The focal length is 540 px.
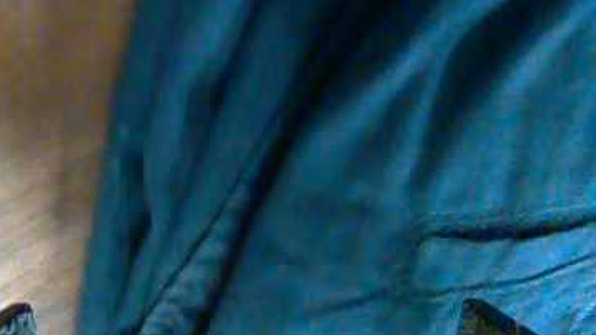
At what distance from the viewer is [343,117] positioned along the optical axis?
12.4 centimetres

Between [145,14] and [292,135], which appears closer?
[145,14]

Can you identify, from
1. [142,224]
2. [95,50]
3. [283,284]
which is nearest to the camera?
[95,50]

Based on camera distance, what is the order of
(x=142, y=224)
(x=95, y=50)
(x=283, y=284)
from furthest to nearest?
(x=283, y=284)
(x=142, y=224)
(x=95, y=50)

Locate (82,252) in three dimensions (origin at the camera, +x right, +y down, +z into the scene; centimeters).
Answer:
(-4.6, 1.8, 11.3)

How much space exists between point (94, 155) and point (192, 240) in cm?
3.2

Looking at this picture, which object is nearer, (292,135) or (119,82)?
(119,82)

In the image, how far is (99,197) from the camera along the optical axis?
109 millimetres

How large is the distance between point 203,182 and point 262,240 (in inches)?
0.99

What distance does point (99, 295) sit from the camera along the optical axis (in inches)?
4.73

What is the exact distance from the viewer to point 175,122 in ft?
0.352

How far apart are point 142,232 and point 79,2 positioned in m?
0.052

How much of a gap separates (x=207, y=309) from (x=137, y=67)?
6.7 cm

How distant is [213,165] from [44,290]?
0.045 meters

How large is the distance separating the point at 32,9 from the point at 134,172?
3.8 cm

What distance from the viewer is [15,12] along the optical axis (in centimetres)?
8.5

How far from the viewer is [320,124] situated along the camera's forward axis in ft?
0.403

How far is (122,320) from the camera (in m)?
0.126

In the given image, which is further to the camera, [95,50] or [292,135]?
[292,135]

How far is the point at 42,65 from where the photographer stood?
9.1 cm

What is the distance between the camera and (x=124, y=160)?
0.352 ft

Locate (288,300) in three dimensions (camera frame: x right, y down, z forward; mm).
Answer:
(-3, 36, 149)

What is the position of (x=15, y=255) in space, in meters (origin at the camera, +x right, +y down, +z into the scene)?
(-0.058, 0.018, 0.106)
